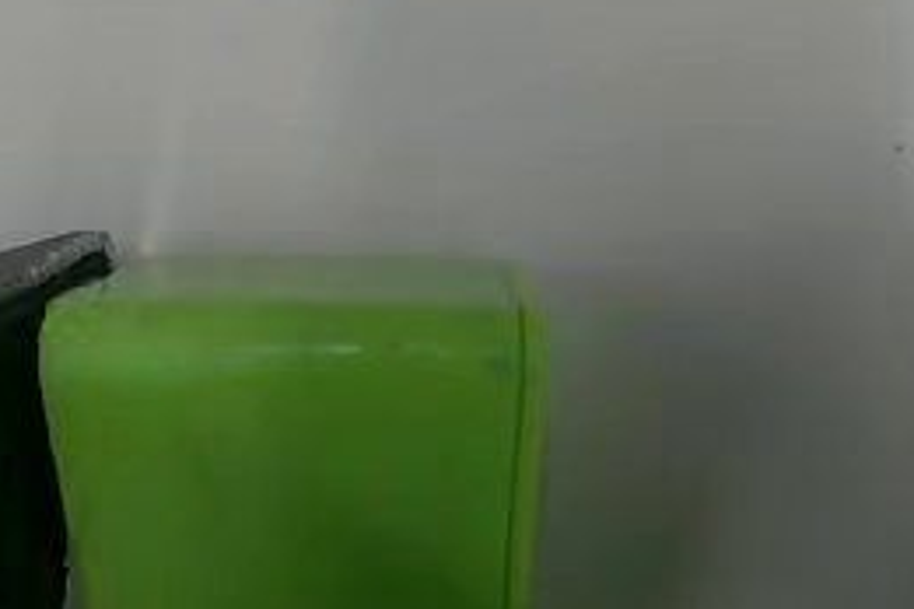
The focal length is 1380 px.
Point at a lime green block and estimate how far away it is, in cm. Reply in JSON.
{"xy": [292, 439], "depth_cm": 7.8}
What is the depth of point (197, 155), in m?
0.121
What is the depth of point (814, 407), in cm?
10.8
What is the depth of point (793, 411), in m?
0.108
